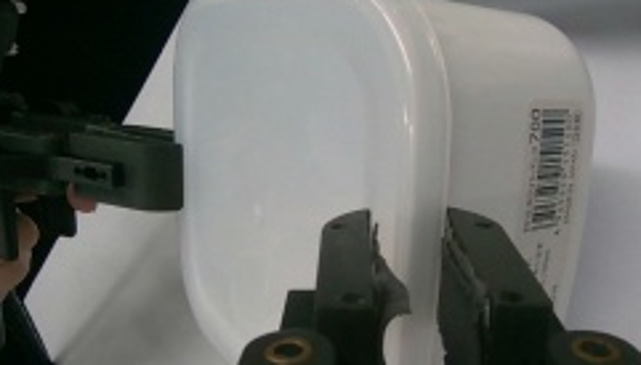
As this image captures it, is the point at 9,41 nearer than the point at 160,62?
Yes

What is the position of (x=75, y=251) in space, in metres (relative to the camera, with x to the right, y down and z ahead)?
(-0.194, 0.056, 0.471)

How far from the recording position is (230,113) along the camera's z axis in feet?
0.608

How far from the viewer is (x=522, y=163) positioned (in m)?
0.125

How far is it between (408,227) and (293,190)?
63 millimetres

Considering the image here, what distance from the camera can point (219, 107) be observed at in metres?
0.190

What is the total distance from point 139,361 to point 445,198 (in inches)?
10.82

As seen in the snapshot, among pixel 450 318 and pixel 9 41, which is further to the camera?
pixel 9 41

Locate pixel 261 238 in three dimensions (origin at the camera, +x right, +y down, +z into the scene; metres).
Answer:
(-0.017, 0.017, 0.174)

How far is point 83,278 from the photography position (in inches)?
17.15

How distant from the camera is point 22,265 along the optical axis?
0.839 ft

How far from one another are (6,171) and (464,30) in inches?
6.19

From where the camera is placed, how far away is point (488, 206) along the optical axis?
121mm

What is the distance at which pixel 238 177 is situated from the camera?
0.185 m

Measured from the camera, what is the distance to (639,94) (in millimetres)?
178

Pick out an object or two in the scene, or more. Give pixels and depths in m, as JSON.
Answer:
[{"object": "container", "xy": [288, 134], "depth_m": 0.162}]

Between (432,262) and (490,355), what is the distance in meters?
0.034

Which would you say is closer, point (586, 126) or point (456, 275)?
point (456, 275)
